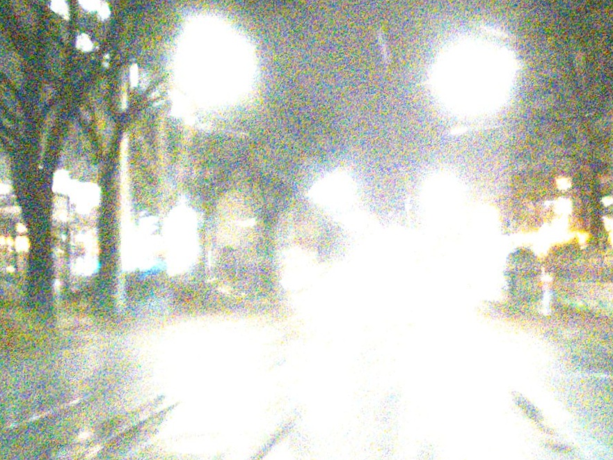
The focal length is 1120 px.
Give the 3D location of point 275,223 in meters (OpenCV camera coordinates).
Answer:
(-1.86, -0.37, 70.57)

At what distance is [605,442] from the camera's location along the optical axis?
1012cm

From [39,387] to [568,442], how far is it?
8.33 m

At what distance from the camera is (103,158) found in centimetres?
3494

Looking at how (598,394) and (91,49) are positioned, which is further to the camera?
(91,49)

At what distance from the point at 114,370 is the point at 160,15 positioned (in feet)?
30.9

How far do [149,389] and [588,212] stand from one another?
160 feet

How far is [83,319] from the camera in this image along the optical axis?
1354 inches

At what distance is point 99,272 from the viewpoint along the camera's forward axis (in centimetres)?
3472

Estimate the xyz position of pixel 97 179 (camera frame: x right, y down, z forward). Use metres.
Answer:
(-7.29, -1.66, 40.77)

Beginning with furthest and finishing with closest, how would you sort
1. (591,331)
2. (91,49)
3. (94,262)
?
(94,262), (91,49), (591,331)

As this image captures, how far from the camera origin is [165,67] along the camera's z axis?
3574 cm

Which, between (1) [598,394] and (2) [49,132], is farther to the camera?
(2) [49,132]

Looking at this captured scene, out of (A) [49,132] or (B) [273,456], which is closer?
(B) [273,456]

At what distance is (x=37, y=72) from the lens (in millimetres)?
29274

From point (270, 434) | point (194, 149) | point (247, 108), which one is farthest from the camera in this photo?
point (194, 149)

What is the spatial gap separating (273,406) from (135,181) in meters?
27.8

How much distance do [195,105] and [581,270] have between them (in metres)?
16.7

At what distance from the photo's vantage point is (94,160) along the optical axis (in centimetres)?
3996

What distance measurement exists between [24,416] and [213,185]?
123ft

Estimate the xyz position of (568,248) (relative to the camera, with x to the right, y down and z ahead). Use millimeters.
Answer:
(11684, 768, 49482)

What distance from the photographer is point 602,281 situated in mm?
39239

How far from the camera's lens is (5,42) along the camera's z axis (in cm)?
3025
